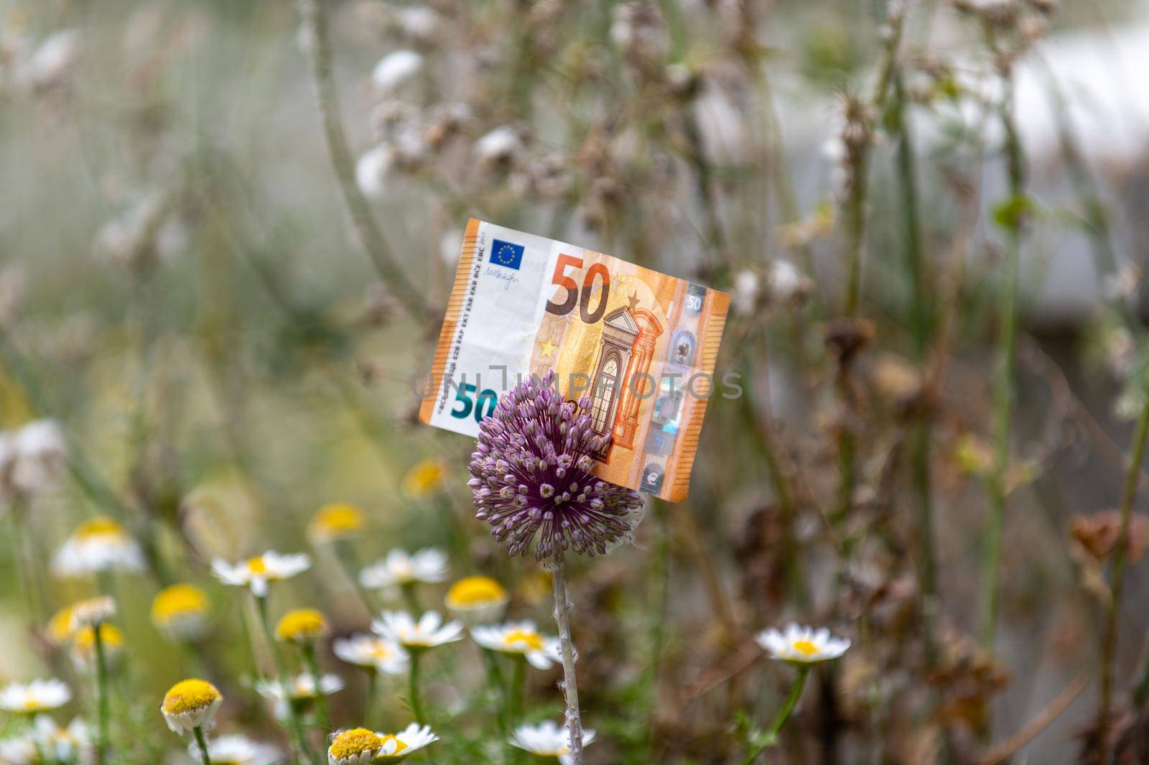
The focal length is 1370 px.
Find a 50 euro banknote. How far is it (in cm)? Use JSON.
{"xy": [583, 349], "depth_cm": 48.4}
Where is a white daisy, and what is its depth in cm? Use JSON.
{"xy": [261, 569], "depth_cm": 60.3}
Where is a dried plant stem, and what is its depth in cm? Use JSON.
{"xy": [1005, 366], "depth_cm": 69.9}
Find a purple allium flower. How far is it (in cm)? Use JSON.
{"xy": [546, 475], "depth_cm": 46.9}
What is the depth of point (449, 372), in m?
0.498
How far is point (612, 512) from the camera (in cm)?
47.7
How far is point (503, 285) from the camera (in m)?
0.495
